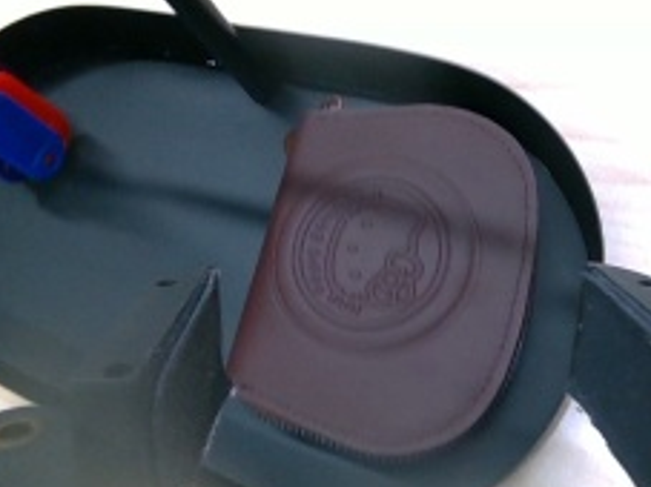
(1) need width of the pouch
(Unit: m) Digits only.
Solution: 0.082
